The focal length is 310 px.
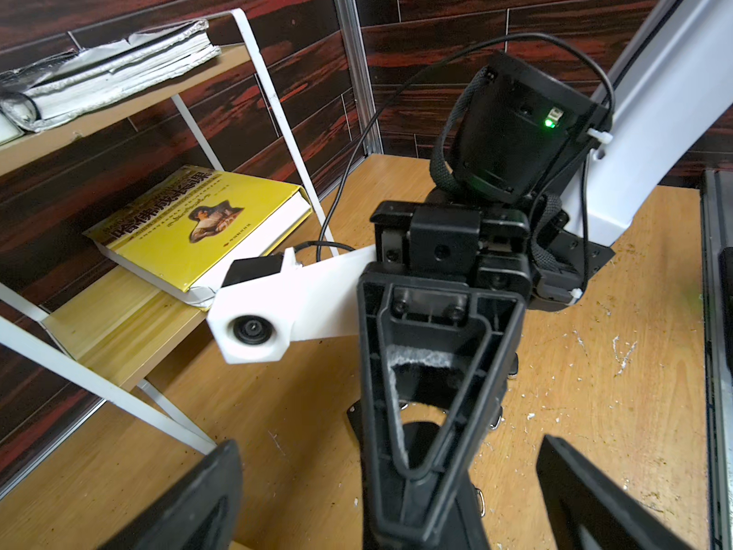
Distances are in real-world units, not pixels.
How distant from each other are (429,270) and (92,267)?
53.5cm

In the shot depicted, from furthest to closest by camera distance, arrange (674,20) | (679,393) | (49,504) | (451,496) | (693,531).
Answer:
1. (49,504)
2. (679,393)
3. (693,531)
4. (674,20)
5. (451,496)

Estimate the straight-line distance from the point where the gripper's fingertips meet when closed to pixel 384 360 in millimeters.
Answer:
27

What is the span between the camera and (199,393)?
464 mm

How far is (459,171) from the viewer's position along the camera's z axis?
172 mm

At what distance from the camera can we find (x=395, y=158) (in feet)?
2.69

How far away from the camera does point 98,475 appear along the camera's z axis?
42.1cm

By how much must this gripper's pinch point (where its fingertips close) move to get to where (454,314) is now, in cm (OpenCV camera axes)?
(2.6, -3.8, 1.7)

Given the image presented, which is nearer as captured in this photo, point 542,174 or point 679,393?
point 542,174

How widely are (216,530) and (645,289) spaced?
53.1 centimetres

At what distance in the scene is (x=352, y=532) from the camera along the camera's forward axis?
306 millimetres

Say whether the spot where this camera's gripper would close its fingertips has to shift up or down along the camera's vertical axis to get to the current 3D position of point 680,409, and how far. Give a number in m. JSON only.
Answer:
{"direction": "down", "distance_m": 0.082}

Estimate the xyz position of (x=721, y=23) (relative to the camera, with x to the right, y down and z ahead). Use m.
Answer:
(0.161, -0.107, 0.129)

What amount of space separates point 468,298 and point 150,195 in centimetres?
51.7

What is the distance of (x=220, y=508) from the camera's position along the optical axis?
0.09 m

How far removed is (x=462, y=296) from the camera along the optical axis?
11.2 cm

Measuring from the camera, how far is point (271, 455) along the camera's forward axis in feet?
1.24

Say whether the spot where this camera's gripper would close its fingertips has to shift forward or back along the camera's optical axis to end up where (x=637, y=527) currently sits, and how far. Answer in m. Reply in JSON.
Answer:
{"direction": "back", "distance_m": 0.039}

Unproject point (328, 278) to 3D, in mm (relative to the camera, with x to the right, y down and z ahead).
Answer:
(-18, 2, 152)

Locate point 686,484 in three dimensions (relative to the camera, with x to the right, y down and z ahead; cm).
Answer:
(29.9, 18.3, 26.5)

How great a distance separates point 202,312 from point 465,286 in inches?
11.80

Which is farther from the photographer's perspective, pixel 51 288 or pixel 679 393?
pixel 51 288

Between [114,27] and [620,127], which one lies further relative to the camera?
[114,27]

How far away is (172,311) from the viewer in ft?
1.10

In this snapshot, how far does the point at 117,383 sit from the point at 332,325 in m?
0.25

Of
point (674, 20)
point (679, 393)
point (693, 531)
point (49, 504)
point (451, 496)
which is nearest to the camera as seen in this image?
point (451, 496)

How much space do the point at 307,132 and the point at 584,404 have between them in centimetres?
70.4
